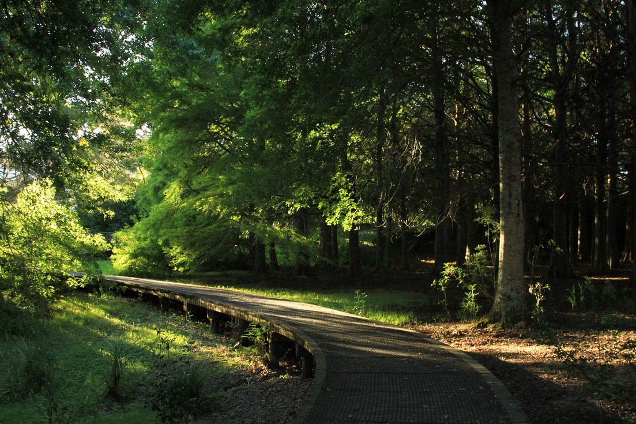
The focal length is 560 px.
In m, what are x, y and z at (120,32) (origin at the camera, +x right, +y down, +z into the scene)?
(-3.86, -3.51, 10.85)

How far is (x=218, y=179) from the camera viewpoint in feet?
58.2

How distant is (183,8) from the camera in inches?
303

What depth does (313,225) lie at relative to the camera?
73.7 ft

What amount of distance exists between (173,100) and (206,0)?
974 centimetres

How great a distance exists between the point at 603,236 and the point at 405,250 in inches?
274

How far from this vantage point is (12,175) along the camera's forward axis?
12004 millimetres

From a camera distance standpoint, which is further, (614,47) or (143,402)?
(614,47)

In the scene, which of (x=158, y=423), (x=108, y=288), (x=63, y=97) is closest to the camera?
(x=158, y=423)

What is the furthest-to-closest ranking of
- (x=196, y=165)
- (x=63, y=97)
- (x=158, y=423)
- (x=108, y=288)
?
1. (x=196, y=165)
2. (x=108, y=288)
3. (x=63, y=97)
4. (x=158, y=423)

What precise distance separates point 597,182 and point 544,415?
47.5ft

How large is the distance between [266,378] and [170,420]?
2.97 meters

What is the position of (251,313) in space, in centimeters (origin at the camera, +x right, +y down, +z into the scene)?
(-113, 174, 945)

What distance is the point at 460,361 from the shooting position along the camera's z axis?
661 centimetres

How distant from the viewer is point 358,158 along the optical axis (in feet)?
48.6

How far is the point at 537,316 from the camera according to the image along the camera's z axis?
9.23m

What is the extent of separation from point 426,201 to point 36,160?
8.46 meters

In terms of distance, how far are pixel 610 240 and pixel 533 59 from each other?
27.9ft

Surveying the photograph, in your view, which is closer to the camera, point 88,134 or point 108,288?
point 88,134

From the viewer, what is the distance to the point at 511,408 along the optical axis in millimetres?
4723

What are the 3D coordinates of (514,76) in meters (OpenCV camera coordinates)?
(3.27, -2.25, 9.30)

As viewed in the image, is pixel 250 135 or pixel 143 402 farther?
pixel 250 135

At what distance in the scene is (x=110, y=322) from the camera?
12006 mm
